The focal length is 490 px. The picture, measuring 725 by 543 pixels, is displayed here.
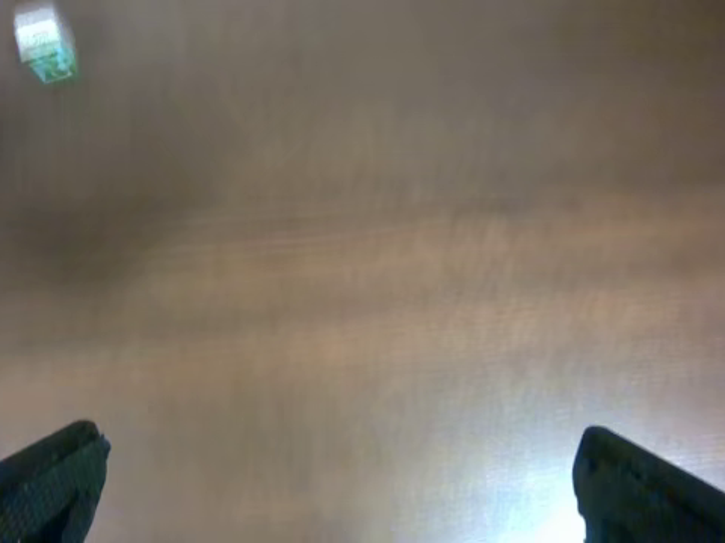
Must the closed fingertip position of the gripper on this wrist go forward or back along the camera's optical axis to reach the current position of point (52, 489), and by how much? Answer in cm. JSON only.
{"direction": "back", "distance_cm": 1.9}

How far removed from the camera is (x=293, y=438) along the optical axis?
0.321 m

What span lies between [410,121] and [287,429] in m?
0.247

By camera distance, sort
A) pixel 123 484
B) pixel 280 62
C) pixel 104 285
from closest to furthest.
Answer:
1. pixel 123 484
2. pixel 104 285
3. pixel 280 62

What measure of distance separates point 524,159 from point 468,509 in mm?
255

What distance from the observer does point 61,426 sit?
31.3cm

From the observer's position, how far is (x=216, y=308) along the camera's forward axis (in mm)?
339

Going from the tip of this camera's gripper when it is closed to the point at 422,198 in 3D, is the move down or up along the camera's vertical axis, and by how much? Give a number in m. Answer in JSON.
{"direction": "up", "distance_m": 0.089}

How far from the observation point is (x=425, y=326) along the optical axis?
345mm

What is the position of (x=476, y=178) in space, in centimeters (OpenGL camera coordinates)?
(8.6, 7.1, -37.8)

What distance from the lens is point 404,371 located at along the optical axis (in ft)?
1.103

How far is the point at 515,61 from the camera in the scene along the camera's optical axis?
0.408m

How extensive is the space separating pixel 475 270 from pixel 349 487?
17.2cm

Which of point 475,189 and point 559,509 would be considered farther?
point 475,189

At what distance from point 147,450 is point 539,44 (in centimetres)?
43.3

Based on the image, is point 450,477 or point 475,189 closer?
point 450,477

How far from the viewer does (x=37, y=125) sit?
1.204 ft

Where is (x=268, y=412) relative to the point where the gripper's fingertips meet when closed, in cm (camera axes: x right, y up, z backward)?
(-5.8, -6.0, -22.9)

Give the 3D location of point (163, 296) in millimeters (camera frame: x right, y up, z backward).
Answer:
(-140, -18, -339)

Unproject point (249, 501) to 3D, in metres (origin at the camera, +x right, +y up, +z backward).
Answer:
(-0.072, -0.147, -0.309)

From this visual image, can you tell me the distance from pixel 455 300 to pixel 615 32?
27.7 cm

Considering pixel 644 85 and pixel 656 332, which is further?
pixel 644 85

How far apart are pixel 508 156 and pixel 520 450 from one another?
8.47 inches

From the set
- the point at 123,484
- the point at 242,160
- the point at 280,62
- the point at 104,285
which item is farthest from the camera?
the point at 280,62

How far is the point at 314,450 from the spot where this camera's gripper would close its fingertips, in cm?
24.1

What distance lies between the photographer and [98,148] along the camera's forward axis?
36.5cm

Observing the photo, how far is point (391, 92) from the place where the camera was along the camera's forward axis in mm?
393
